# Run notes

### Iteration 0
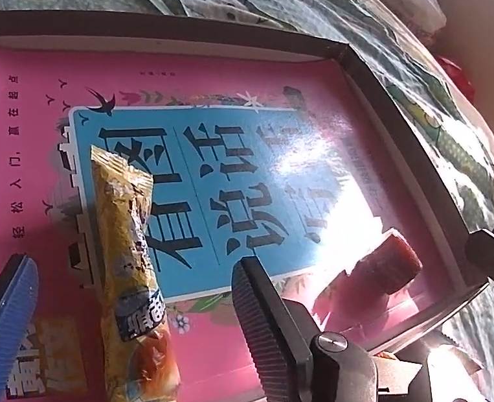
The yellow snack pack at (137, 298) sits 13.6 cm from the camera.
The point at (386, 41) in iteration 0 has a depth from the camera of 48.7 cm.
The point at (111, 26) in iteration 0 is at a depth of 22.4 cm.

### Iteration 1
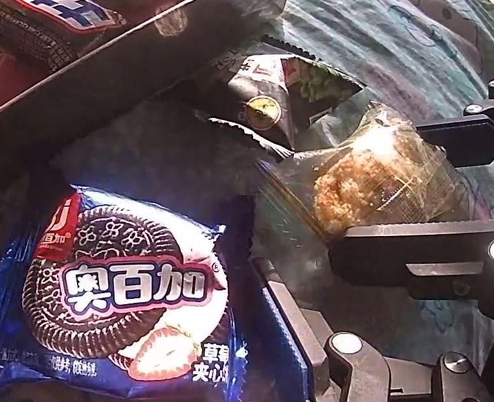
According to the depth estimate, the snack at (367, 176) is 11.4 cm from the camera.
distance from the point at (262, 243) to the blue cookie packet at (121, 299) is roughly 5.0 cm

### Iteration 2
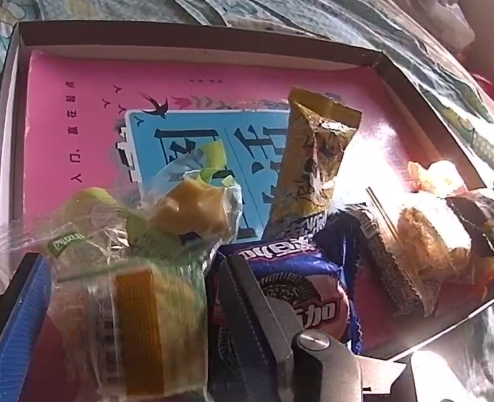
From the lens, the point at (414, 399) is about 7.0 cm away.
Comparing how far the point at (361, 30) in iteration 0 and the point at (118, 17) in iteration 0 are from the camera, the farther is the point at (361, 30) in iteration 0.
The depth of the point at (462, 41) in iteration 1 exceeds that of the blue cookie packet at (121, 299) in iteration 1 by 13.7 cm.
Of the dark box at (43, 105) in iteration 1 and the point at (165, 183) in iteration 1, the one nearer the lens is the dark box at (43, 105) in iteration 1.
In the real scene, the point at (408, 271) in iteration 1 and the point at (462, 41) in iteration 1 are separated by 20.4 cm, point to point.
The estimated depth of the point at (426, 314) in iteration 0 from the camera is 22.7 cm.
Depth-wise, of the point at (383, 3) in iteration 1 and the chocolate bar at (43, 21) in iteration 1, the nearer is the chocolate bar at (43, 21) in iteration 1.
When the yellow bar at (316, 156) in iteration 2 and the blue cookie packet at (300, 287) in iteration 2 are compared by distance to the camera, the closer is the blue cookie packet.
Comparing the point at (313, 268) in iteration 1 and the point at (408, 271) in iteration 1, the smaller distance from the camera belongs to the point at (408, 271) in iteration 1.
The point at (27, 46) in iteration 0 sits 20.4 cm from the camera.
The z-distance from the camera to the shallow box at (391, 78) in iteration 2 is 32.9 cm.
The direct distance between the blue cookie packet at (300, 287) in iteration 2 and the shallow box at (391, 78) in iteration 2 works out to 25.6 cm.
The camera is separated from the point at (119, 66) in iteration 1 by 10.8 cm.
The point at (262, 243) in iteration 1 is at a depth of 12.4 cm.
